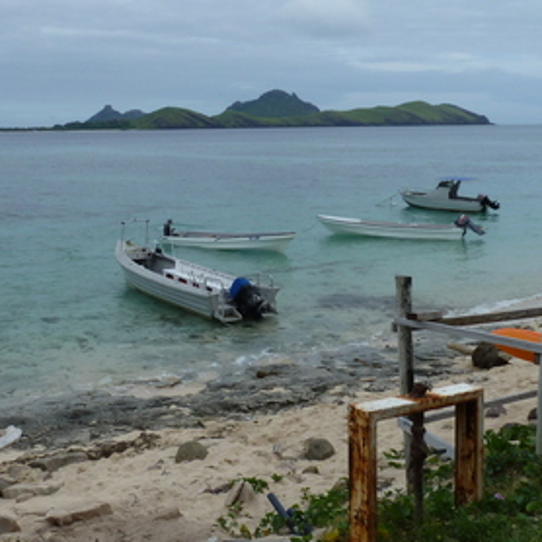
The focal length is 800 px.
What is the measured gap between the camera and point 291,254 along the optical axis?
3555 centimetres

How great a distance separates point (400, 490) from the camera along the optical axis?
8.01 metres

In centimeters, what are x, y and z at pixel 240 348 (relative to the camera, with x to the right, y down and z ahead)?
(-75, 188, 1944)

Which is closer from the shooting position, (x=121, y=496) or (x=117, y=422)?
(x=121, y=496)

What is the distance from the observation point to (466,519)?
6.28m

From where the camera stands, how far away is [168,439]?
41.5 feet

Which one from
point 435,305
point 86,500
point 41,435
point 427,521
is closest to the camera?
point 427,521

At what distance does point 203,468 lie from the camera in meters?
10.6

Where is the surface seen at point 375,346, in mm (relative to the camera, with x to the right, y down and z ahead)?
(2488, 1828, 19815)

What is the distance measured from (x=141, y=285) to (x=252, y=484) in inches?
629

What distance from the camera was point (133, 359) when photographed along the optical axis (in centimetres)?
1843

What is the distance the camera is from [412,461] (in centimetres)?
659

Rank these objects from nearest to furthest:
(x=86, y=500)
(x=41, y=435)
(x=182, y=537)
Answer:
(x=182, y=537) < (x=86, y=500) < (x=41, y=435)

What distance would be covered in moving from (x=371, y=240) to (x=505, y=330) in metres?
27.2

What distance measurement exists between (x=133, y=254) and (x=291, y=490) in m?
18.8

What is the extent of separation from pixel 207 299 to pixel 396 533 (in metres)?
15.5

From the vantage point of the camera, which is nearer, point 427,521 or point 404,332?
point 427,521

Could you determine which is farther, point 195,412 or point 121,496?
point 195,412

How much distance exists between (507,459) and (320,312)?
52.8 ft

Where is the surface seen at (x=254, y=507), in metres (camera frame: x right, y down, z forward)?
(-0.19, 2.55, 8.63)

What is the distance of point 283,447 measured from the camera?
37.3ft

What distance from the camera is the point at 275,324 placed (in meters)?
21.9

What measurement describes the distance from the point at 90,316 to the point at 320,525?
16.2 m
